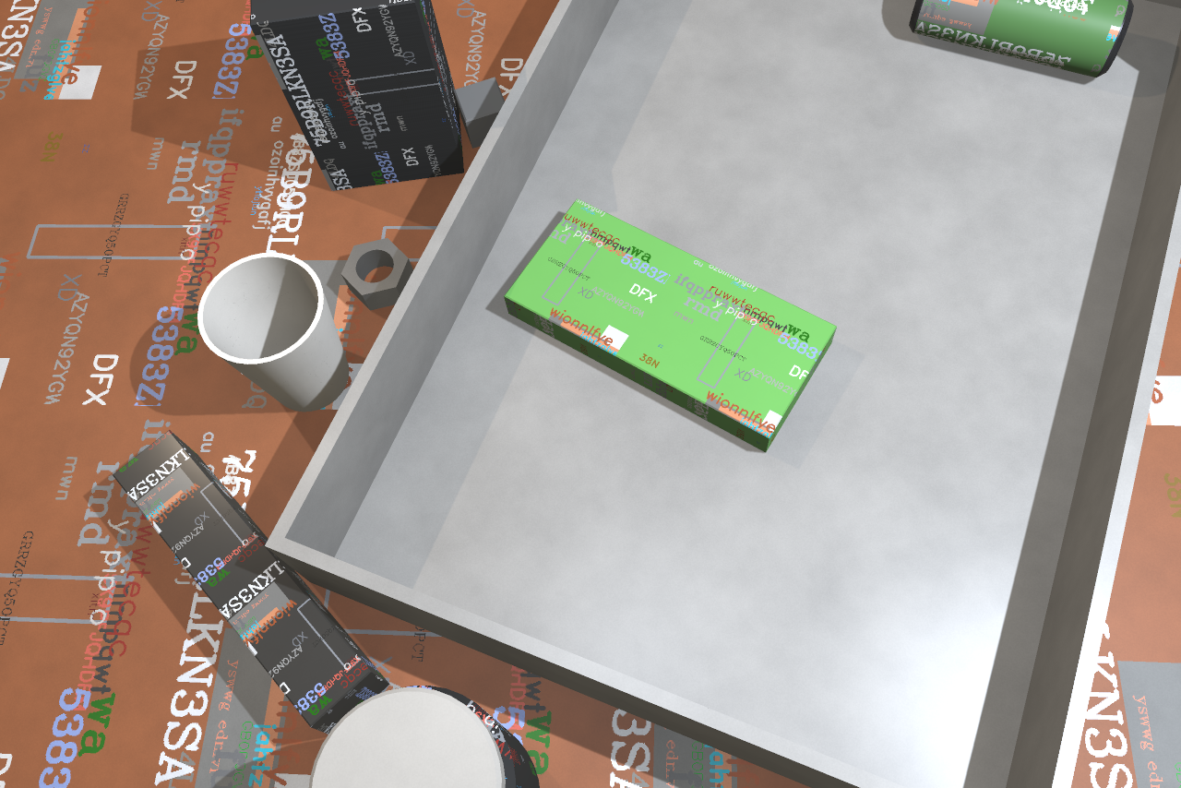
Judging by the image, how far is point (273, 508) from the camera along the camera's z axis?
62.0 cm

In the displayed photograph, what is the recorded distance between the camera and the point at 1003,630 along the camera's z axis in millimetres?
560

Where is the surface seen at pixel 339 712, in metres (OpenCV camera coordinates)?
(-0.132, 0.168, 0.542)

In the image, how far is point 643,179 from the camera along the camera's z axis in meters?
0.699

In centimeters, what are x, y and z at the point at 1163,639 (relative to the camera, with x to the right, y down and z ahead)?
(30.9, 13.3, 55.6)

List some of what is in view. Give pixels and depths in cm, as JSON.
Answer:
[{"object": "block", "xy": [479, 108], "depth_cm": 69.9}]

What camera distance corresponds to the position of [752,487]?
23.75 inches

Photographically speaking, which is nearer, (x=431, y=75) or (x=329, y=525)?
(x=329, y=525)

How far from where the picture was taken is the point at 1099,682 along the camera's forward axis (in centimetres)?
54.9

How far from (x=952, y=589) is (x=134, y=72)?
2.221ft

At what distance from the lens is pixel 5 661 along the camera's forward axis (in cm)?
59.2

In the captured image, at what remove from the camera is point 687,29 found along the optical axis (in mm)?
751

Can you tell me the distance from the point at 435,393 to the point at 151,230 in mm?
245

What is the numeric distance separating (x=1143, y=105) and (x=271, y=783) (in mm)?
695

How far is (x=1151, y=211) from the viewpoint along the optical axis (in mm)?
630

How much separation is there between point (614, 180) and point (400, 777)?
41.8 cm

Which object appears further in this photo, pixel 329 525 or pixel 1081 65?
pixel 1081 65

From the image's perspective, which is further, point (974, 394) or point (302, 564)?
point (974, 394)
